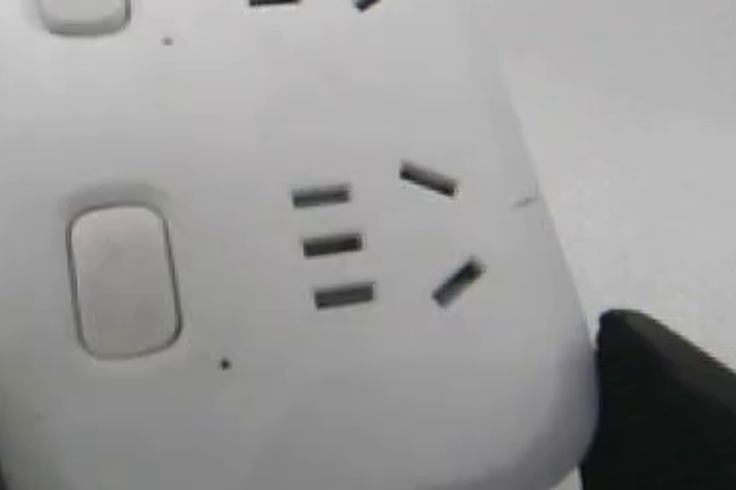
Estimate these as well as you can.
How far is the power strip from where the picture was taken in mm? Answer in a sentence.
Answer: By my estimate, the power strip is 121 millimetres from the camera.
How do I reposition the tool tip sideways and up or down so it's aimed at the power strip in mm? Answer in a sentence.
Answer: The horizontal and vertical correction to target the power strip is 3 millimetres left and 33 millimetres up.
